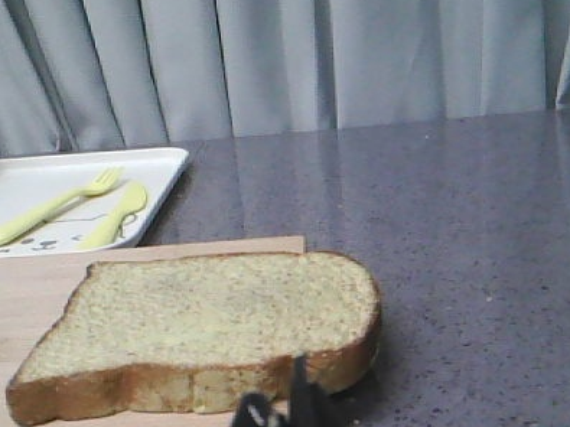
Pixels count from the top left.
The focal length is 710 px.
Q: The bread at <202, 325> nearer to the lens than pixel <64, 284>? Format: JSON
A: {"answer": true}
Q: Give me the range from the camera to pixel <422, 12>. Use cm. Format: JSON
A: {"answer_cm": 72.7}
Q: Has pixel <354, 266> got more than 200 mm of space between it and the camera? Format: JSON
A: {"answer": true}
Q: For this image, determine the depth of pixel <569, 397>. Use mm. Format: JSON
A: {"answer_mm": 278}
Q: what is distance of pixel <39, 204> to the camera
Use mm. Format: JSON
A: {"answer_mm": 544}
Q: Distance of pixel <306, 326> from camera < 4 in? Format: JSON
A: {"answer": false}
